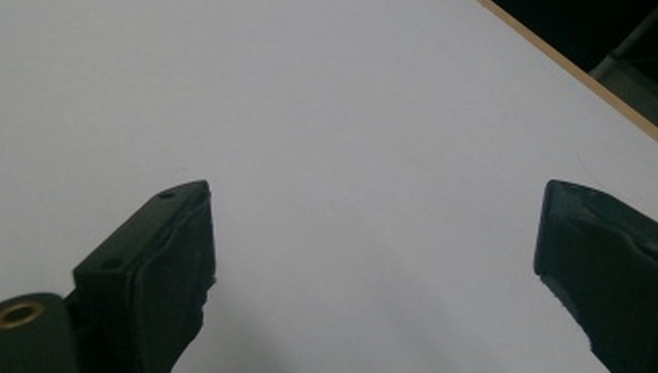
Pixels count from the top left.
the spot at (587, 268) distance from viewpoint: 0.082 m
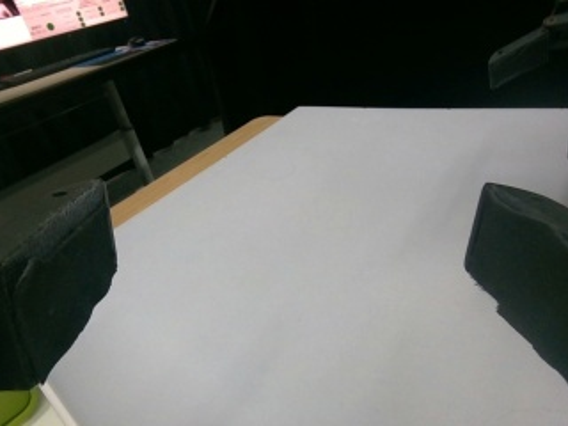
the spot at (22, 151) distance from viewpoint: 1.670 m
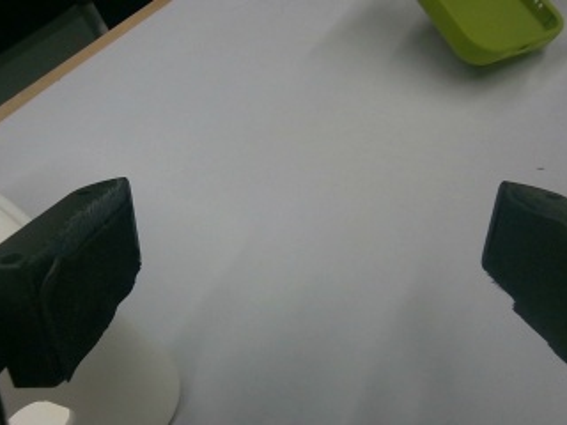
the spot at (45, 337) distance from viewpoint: 0.062 m
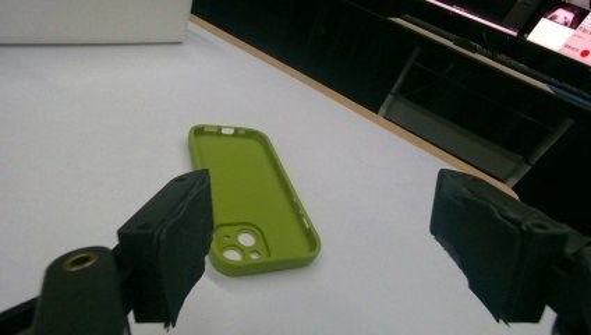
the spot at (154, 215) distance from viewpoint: 0.067 m
